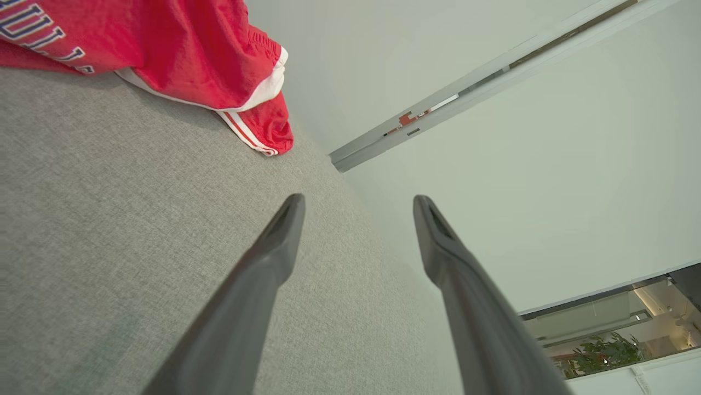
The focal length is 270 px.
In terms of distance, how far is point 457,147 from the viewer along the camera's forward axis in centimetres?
74.5

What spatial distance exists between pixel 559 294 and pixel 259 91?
1.34 metres

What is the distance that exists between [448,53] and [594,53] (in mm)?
333

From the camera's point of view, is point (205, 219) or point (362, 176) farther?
point (362, 176)

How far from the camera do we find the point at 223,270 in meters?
0.20

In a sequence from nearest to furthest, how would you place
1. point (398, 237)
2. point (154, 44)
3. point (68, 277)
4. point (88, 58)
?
point (68, 277) → point (88, 58) → point (154, 44) → point (398, 237)

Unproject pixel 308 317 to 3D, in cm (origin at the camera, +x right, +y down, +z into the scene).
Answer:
(-4.1, 12.3, 24.8)

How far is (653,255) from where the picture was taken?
909 mm

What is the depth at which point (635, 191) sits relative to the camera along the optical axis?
30.60 inches

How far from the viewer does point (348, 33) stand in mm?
612

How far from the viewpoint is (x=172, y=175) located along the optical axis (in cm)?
19.5

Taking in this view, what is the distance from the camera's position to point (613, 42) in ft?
1.89

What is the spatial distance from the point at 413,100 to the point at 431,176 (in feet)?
0.78

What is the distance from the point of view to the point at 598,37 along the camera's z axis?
0.57m

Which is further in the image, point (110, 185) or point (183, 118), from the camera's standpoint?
point (183, 118)

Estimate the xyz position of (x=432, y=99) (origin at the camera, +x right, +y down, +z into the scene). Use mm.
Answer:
(204, -219, 681)

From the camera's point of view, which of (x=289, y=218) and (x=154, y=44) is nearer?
(x=289, y=218)

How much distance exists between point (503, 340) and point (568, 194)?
0.97m

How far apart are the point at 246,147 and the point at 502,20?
617 millimetres

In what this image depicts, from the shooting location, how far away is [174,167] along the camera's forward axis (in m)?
0.20

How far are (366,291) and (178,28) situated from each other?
33.6cm

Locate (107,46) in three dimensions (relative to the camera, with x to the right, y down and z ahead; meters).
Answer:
(-0.156, -0.088, 0.162)

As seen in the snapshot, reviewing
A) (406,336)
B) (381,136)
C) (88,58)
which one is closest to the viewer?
(88,58)
